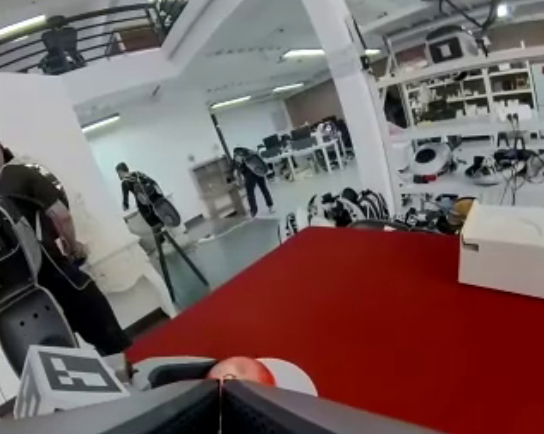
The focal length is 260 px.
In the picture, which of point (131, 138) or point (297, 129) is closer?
point (131, 138)

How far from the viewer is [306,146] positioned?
20.246ft

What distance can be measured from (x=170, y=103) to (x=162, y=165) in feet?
3.99

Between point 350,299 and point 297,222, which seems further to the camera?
point 297,222

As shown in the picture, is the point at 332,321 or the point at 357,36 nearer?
the point at 332,321

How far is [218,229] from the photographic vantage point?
4.08 metres

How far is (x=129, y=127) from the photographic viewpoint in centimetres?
412.5

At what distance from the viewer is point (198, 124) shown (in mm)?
4823

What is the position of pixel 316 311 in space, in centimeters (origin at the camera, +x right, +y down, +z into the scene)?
(7.5, 14.9, 40.0)

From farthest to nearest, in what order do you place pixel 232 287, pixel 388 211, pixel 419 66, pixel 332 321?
1. pixel 388 211
2. pixel 419 66
3. pixel 232 287
4. pixel 332 321

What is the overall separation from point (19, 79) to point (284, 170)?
17.634 feet

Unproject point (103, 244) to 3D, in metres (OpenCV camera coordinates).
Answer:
(-1.124, 0.160, 1.509)

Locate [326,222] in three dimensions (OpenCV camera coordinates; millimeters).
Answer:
(378, 31, 1800)

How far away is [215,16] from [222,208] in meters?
3.26

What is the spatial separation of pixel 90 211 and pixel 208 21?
2.49 meters

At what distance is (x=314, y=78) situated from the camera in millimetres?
6263

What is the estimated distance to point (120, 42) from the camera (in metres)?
3.21

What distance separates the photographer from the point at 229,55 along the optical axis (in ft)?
13.15

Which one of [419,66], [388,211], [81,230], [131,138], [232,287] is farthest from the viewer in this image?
[131,138]

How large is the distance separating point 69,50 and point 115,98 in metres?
1.01

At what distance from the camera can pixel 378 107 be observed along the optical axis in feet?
6.55

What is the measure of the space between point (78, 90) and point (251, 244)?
2894mm

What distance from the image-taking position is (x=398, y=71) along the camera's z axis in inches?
71.75
